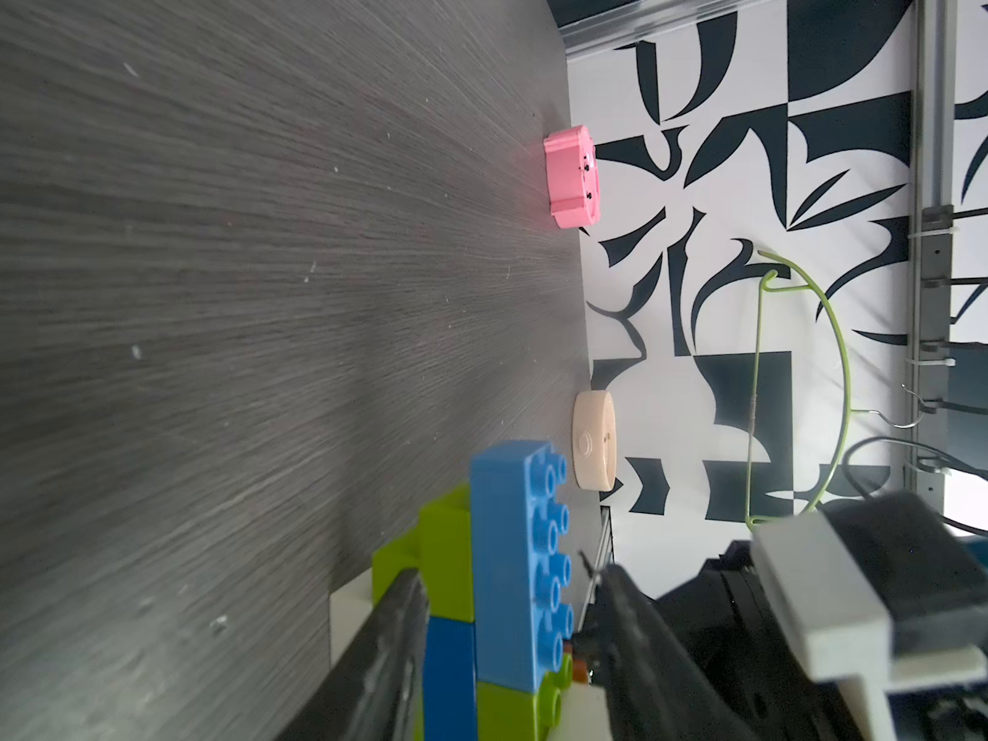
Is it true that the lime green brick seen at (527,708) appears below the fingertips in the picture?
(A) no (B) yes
B
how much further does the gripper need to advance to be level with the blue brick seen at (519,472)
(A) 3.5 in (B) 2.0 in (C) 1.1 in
C
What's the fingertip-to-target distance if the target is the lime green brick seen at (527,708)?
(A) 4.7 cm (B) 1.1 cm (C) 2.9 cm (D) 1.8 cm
A
